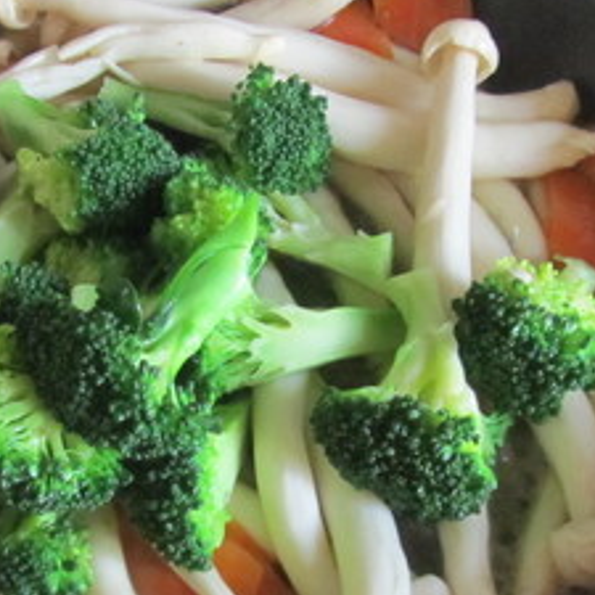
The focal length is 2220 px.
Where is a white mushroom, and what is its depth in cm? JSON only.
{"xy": [390, 125], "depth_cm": 41.7}
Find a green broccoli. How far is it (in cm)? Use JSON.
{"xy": [130, 339], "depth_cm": 36.4}
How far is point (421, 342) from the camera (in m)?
0.38
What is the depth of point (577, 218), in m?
0.42
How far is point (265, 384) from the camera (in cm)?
39.1
